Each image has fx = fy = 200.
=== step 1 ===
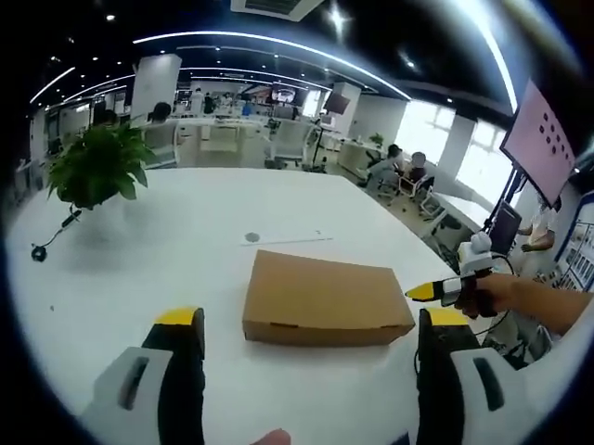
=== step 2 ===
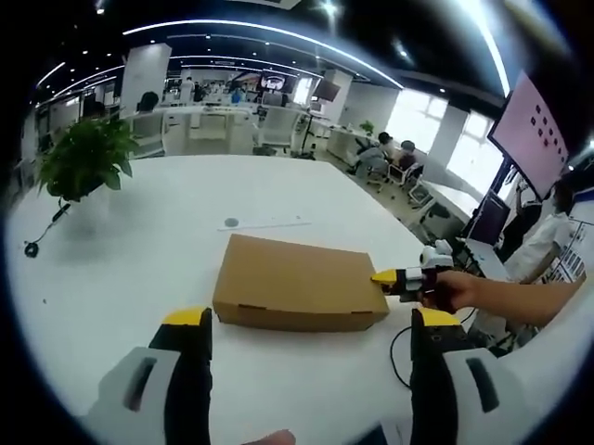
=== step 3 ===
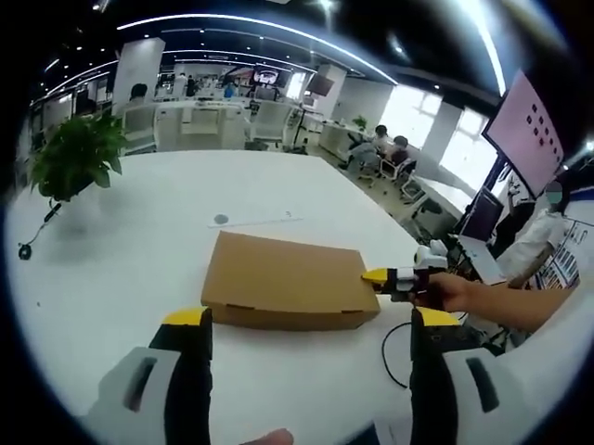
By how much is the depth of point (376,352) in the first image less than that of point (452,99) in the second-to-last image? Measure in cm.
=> 293.0 centimeters
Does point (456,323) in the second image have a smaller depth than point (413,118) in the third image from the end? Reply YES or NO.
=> YES
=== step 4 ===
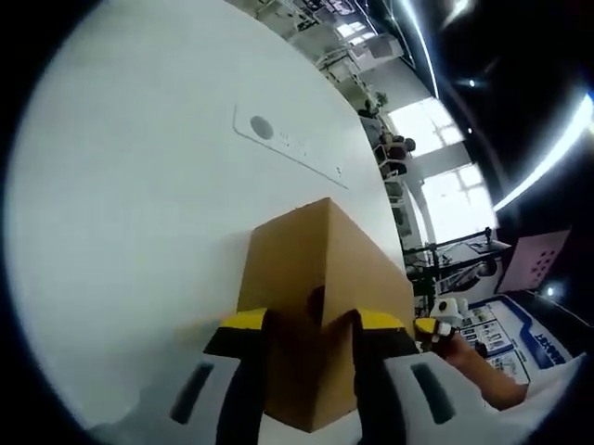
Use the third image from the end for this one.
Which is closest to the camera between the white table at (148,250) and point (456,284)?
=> point (456,284)
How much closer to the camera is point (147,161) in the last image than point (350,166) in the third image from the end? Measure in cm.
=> 388.0 centimeters
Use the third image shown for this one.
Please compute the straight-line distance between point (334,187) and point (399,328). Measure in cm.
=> 67.6 centimeters
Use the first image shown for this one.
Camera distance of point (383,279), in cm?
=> 37.6 centimeters
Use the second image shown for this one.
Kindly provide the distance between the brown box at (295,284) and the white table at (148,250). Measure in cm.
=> 37.0 centimeters
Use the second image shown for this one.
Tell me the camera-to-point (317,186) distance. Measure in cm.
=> 88.8 centimeters
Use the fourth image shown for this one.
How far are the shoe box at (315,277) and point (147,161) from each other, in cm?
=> 16.4 centimeters
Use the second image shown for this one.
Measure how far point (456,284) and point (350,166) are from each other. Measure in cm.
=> 400.8 centimeters
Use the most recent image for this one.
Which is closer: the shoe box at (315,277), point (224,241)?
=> the shoe box at (315,277)
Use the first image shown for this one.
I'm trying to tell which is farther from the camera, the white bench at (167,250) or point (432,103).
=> point (432,103)
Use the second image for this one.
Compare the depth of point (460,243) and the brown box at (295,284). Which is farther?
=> point (460,243)
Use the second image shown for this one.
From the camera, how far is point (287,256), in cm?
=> 35.8 centimeters
